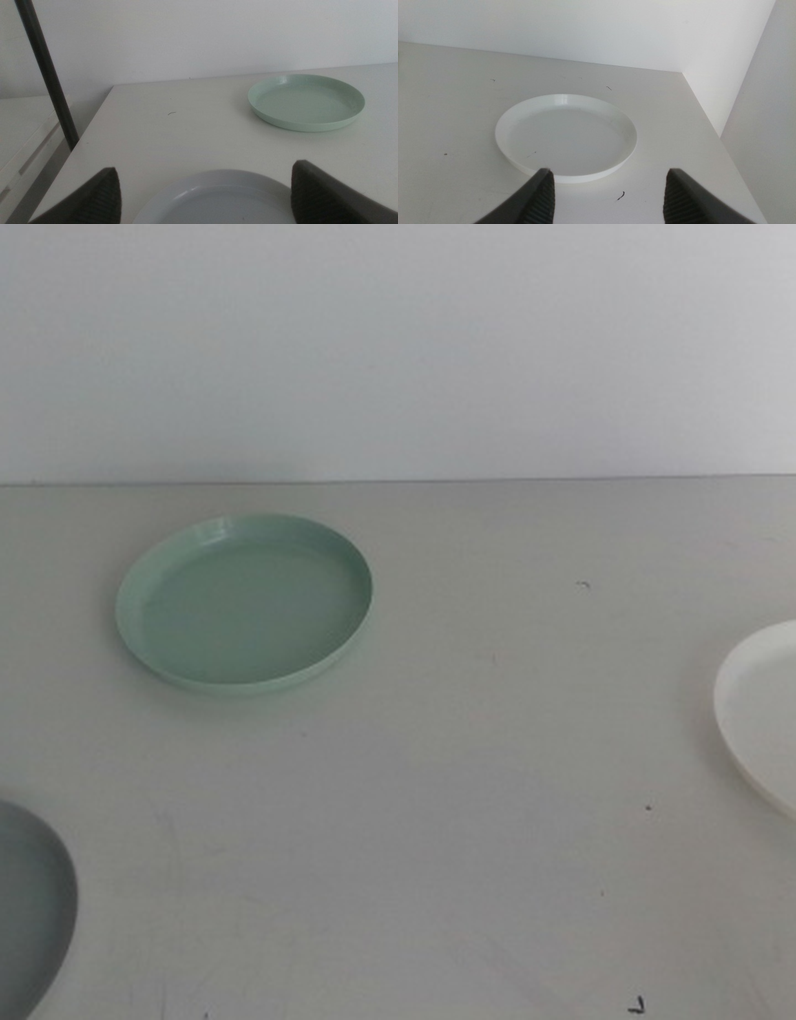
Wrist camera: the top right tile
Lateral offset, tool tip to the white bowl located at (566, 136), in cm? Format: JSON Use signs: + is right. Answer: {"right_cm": -5.0}
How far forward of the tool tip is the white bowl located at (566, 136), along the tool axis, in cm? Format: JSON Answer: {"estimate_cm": 25.4}
